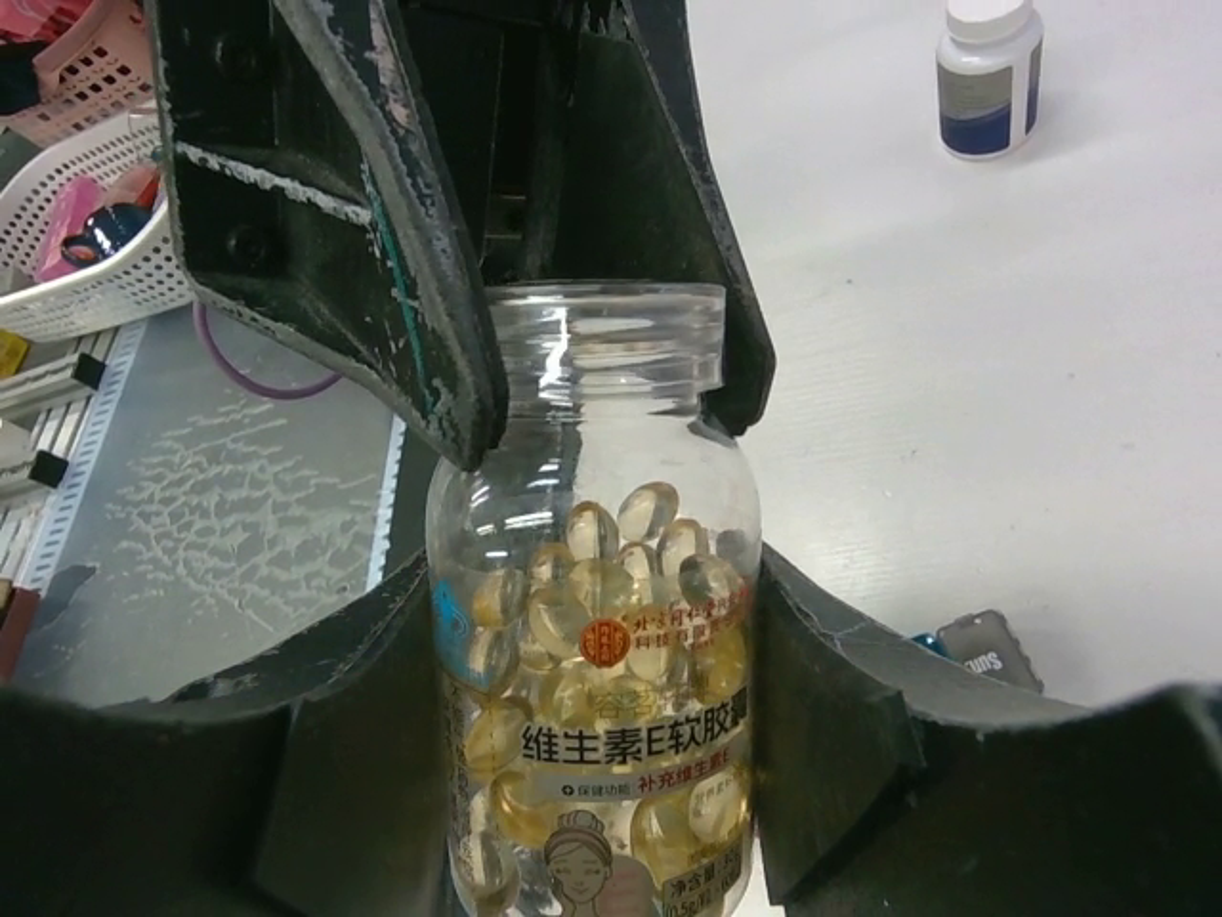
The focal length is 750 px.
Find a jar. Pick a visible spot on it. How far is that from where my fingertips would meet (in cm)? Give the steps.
Where the fingertips would meet: at (601, 545), depth: about 14.9 cm
Jar: at (596, 553), depth: about 9.0 cm
Ahead = object depth - fingertip depth = 9.0 - 14.9 = -5.9 cm
Right of the fingertips: about 0.0 cm
Down from the fingertips: about -0.6 cm
Straight-line distance = sqrt(ahead^2 + right^2 + down^2) = sqrt((-5.9)^2 + 0.0^2 + (-0.6)^2) = 5.9 cm
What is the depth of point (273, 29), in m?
0.116
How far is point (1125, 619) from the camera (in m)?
0.304
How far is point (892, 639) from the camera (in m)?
0.092
